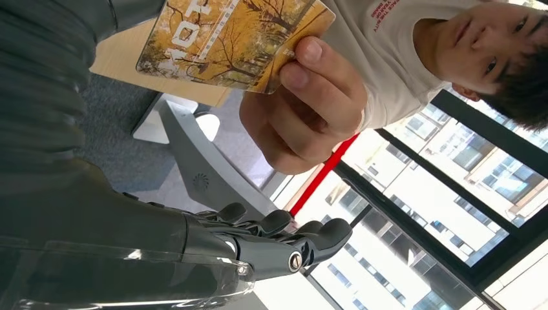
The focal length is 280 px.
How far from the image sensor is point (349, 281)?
3711 mm

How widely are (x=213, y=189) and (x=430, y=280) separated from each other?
317.8 cm

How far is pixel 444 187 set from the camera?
3.251 meters

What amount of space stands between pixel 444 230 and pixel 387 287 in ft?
3.302

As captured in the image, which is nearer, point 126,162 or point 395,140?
point 126,162

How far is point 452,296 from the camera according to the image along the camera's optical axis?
10.324ft

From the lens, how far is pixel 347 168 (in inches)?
152.76

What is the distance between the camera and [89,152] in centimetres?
143.2

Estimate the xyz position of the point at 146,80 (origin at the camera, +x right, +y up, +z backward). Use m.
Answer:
(-0.214, 0.133, -0.468)

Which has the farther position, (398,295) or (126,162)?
(398,295)

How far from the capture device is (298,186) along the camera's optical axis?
4362mm

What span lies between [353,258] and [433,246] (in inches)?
39.91

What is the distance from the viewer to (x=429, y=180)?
3.352 metres

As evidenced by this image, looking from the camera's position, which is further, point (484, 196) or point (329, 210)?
point (329, 210)

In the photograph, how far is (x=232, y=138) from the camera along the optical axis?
2459 mm

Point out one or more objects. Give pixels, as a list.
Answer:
- card [227,39]

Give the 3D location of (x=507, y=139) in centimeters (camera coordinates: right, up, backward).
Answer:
(229.5, 19.1, -269.4)

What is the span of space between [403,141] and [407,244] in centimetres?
129.8
